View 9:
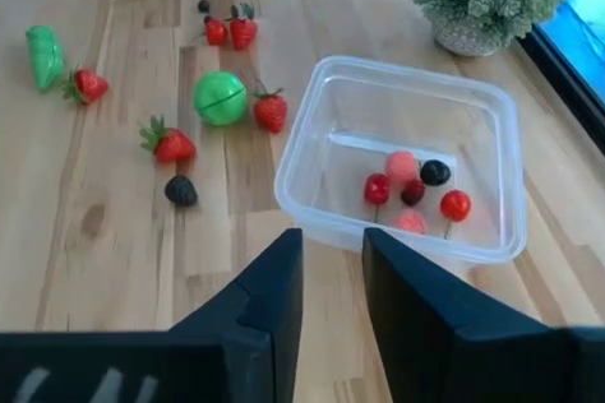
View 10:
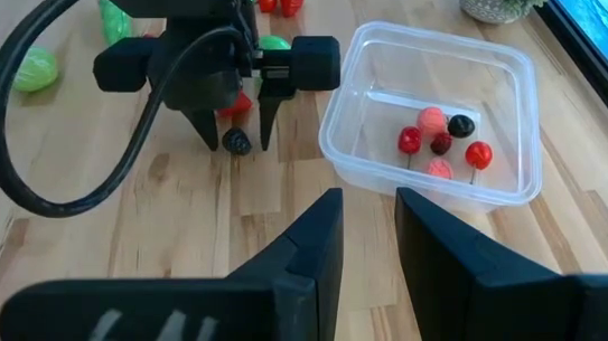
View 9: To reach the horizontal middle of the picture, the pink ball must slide left.
